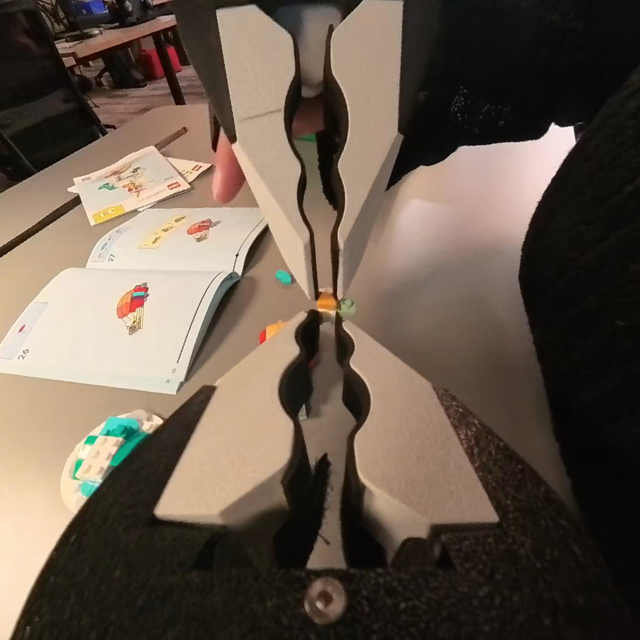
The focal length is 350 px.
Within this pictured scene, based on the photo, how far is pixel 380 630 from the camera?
0.139 feet

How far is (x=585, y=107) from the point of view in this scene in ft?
0.825

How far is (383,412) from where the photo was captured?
0.085m

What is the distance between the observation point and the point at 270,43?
133 millimetres

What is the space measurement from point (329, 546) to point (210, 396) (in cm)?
11.6

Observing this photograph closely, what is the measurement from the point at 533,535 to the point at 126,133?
831mm

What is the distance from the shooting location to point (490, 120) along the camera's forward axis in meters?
0.254

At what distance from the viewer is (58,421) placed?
231 millimetres

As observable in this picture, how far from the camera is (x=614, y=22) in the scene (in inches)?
8.27

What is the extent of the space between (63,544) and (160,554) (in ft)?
0.056

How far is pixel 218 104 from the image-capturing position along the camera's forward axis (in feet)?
0.438

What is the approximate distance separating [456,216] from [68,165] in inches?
24.25

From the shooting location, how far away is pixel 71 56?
7.335ft

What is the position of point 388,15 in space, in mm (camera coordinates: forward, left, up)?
(134, -24, 103)

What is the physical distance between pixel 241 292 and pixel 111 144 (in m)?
0.538

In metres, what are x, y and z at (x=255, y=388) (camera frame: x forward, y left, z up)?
(0.093, 0.017, -0.020)

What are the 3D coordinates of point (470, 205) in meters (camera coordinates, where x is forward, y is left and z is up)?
(0.362, -0.150, 0.109)
